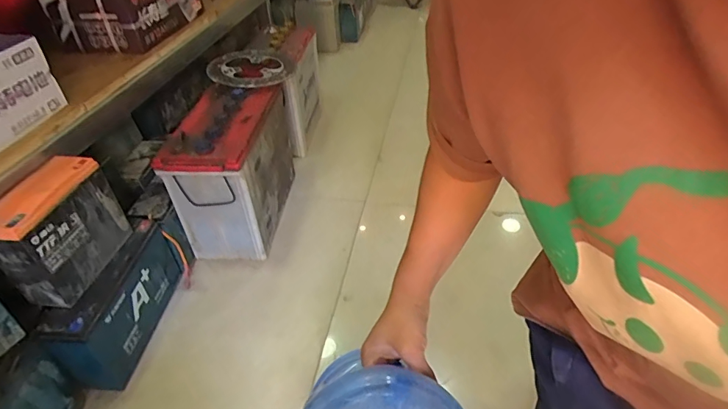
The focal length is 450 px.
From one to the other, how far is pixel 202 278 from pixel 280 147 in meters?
0.371

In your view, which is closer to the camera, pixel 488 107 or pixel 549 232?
pixel 488 107

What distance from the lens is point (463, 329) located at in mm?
791

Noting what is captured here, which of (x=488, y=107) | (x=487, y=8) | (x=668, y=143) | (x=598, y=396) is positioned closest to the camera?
(x=668, y=143)

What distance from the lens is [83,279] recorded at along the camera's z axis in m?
0.726

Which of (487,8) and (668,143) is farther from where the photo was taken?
(487,8)

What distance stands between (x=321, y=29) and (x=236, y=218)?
1.045 meters

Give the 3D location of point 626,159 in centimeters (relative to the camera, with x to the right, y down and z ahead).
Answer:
(11.9, -2.1, 20.5)

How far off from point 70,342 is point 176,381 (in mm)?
176

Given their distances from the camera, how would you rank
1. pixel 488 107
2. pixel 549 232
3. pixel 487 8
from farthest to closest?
1. pixel 549 232
2. pixel 488 107
3. pixel 487 8

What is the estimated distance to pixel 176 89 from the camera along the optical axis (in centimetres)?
110.9

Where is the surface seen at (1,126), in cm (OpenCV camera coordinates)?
(-53.5, -11.5, 66.2)

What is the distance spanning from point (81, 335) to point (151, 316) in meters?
0.183

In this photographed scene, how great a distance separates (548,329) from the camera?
0.442 m

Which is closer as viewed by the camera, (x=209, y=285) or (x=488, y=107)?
(x=488, y=107)

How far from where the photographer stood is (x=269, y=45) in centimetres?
121.9

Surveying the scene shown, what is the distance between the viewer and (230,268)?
0.976 metres

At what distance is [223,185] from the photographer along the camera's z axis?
2.837 feet

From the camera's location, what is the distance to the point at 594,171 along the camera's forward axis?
21.5cm

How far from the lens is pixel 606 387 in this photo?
388 millimetres

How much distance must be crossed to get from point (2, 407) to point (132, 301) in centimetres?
24.1

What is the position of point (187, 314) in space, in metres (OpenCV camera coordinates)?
(-0.342, 0.212, 0.868)

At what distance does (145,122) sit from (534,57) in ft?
3.265
